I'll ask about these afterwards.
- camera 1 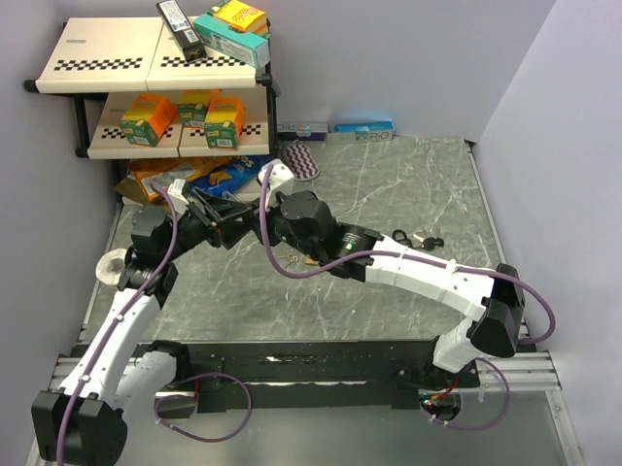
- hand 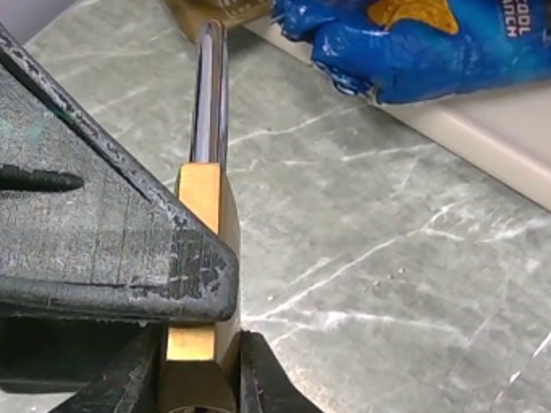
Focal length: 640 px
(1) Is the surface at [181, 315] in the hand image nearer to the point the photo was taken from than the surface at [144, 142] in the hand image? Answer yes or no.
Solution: Yes
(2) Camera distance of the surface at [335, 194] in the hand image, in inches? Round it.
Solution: 19 inches
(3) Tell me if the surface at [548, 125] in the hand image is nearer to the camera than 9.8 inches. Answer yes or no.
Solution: No
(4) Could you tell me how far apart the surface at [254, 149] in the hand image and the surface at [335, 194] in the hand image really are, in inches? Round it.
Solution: 3 inches
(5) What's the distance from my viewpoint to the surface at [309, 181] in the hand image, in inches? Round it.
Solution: 20 inches
